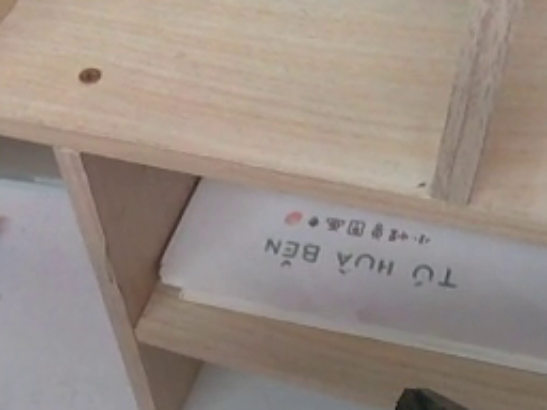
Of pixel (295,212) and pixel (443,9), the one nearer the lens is pixel (443,9).
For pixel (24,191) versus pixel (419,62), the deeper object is pixel (24,191).
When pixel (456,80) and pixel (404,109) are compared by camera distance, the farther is pixel (404,109).
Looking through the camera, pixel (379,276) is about 38.0 cm away.
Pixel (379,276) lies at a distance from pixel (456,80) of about 16.7 cm.
